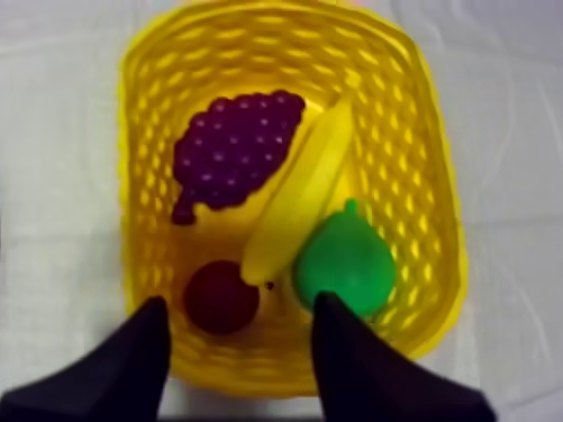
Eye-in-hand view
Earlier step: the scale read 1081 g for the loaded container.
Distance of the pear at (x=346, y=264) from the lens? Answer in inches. 10.2 inches.
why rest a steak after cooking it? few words So it keeps its juices
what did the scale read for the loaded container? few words 1081 g
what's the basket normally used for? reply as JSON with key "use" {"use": "holding and carrying items"}
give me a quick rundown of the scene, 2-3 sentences A yellow basket with a patterned inner wall sits on a pale, creased surface. Inside are a purple bunch of grapes, a yellow banana, a green pear-shaped fruit and a dark red round fruit. Two dark gripper fingers reach in from the bottom of the frame.
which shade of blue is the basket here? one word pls Yellow
